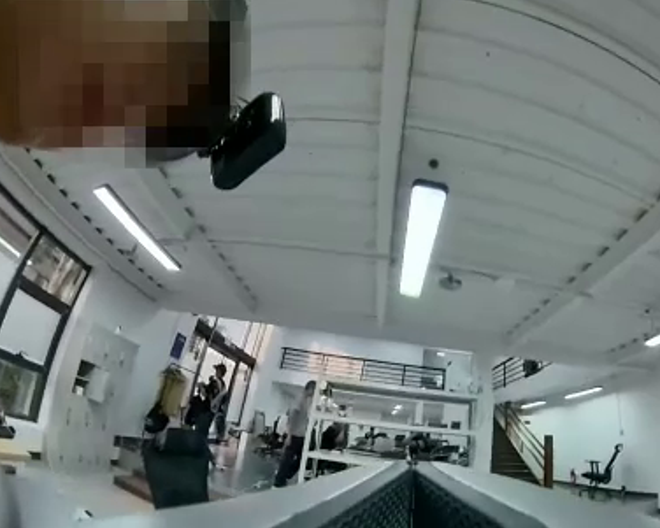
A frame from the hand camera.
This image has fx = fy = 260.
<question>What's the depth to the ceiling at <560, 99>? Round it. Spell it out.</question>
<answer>one hundred three centimetres</answer>
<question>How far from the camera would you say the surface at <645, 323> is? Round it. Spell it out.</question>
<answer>one hundred eighty-six centimetres</answer>
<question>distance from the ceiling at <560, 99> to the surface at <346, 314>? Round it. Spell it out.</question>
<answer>three hundred forty-four centimetres</answer>
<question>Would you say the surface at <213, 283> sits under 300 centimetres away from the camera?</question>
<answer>no</answer>
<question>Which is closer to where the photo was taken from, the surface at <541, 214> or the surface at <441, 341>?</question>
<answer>the surface at <541, 214></answer>
